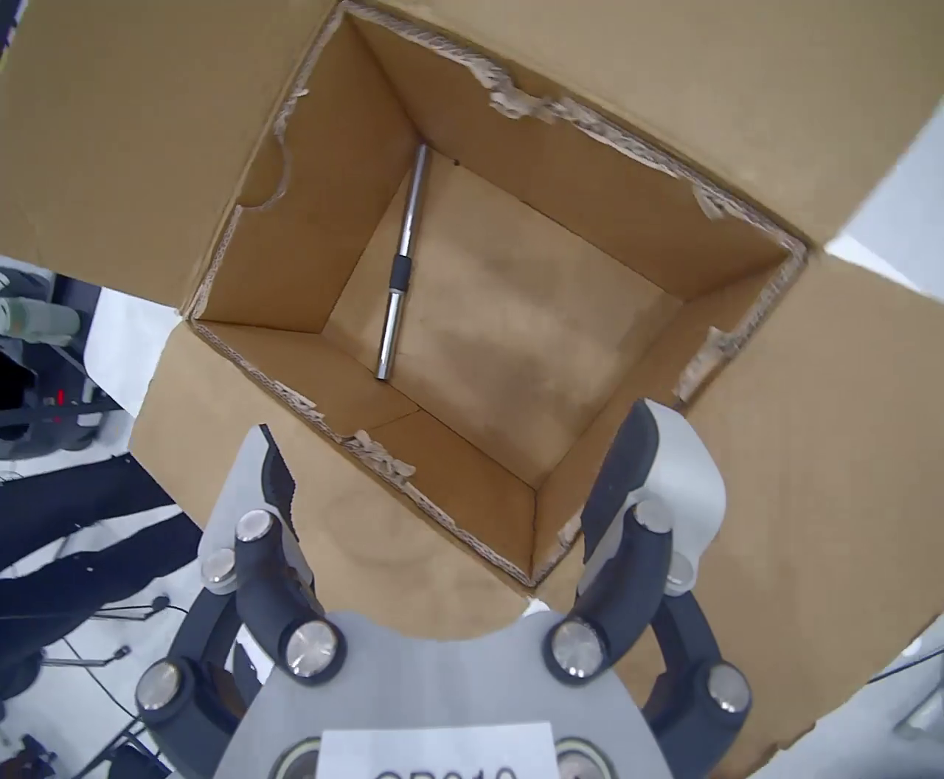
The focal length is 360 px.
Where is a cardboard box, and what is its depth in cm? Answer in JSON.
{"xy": [644, 177], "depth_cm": 18.6}
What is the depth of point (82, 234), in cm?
19.5
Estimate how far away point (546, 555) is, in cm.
21.8
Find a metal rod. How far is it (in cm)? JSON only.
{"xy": [401, 268], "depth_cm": 35.2}
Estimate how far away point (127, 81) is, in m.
0.169
